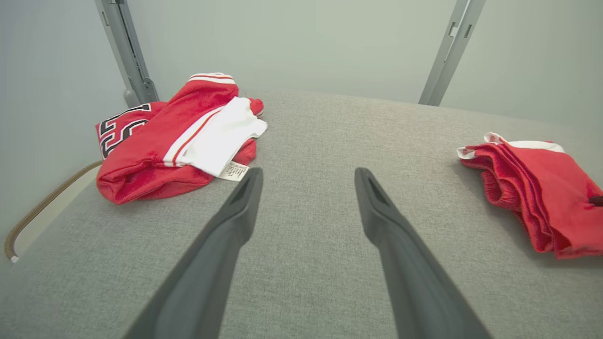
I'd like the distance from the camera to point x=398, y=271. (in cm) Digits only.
6.4

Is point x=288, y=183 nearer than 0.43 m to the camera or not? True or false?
true

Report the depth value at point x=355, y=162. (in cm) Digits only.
30.0

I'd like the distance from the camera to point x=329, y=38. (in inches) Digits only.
27.3

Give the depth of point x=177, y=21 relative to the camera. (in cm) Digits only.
70.6

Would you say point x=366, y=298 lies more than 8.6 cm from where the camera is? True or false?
true

